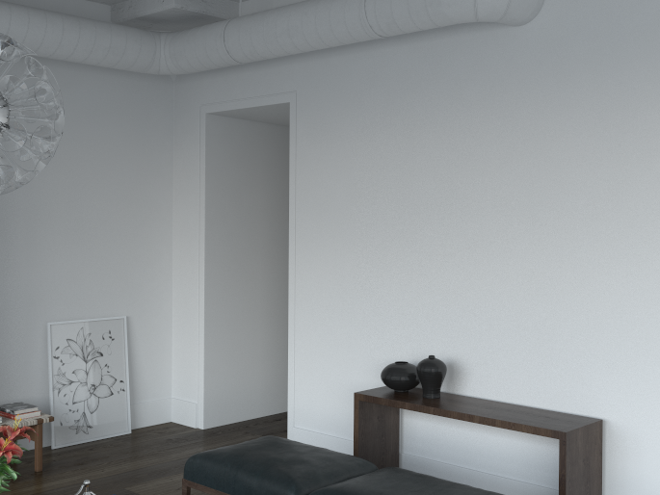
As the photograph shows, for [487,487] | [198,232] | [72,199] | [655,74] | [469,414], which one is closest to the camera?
[655,74]

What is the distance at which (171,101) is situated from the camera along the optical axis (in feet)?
22.4

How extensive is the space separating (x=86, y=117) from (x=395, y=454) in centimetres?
330

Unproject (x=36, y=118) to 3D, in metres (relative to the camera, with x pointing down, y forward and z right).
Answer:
(-0.42, 2.82, -0.96)

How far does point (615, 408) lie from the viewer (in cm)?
430

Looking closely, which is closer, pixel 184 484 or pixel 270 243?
pixel 184 484

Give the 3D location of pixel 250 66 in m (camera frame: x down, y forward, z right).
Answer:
(-1.32, 6.21, -0.58)

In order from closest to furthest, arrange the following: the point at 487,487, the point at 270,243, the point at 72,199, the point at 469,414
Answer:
the point at 469,414 → the point at 487,487 → the point at 72,199 → the point at 270,243

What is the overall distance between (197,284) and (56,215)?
46.5 inches

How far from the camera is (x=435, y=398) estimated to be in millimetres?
4808

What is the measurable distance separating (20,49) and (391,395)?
2916mm

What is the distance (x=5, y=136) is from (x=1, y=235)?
3.44 meters

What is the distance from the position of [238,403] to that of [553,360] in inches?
123

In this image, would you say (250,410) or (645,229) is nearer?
(645,229)

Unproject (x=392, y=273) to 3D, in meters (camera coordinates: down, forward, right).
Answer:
(0.16, 5.31, 0.39)

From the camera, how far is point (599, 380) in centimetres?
436

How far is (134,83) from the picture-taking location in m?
6.60

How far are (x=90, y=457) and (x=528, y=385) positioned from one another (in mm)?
3039

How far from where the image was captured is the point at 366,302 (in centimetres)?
546

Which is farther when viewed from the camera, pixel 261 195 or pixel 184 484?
pixel 261 195

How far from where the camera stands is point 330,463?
13.3 ft

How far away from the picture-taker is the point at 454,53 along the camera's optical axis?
4953mm

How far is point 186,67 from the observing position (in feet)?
20.2
